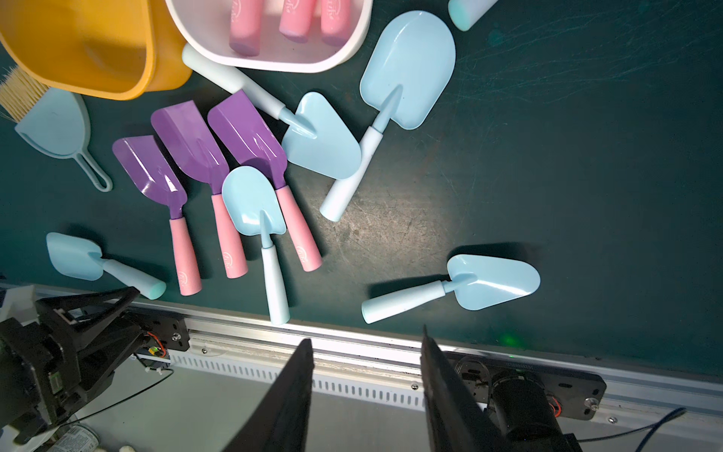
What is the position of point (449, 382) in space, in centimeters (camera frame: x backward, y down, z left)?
(-7.4, 4.6, -2.6)

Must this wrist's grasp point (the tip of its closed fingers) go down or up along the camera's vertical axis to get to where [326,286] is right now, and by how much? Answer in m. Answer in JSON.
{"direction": "down", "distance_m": 0.040}

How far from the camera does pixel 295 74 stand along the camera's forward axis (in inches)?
10.18

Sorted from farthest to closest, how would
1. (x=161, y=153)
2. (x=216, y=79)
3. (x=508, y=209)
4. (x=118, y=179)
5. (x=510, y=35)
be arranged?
(x=118, y=179) > (x=161, y=153) > (x=508, y=209) > (x=216, y=79) > (x=510, y=35)

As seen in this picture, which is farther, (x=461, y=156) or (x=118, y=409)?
(x=118, y=409)

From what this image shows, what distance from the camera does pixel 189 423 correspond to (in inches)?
20.65

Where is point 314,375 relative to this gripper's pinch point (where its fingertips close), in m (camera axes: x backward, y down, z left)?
(-0.312, 0.191, 0.077)

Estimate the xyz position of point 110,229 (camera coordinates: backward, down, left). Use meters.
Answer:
(-0.376, 0.022, 0.374)

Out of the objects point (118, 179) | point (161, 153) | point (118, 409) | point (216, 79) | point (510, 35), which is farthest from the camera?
point (118, 409)

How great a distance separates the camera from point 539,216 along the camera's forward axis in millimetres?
267

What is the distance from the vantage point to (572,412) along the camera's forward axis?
13.39 inches

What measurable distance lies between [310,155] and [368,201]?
0.079 meters

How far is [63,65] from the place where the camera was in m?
0.243

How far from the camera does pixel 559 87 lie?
22.6 cm

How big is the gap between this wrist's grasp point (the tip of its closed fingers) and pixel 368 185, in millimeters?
208

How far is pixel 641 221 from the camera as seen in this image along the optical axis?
252 mm

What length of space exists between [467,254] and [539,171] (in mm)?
107

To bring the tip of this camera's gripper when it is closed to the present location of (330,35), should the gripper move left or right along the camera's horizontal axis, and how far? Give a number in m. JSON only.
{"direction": "left", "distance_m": 0.027}

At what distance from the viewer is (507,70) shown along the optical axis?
22.8 cm

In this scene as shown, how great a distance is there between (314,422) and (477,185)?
463 millimetres

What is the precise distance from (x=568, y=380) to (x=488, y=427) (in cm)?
38.0

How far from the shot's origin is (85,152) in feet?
1.087

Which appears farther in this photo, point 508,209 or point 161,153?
point 161,153

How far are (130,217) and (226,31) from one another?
29.9cm

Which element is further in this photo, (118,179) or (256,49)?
(118,179)

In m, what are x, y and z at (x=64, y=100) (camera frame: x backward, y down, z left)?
(-0.306, -0.127, 0.360)

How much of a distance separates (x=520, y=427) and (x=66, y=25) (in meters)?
0.627
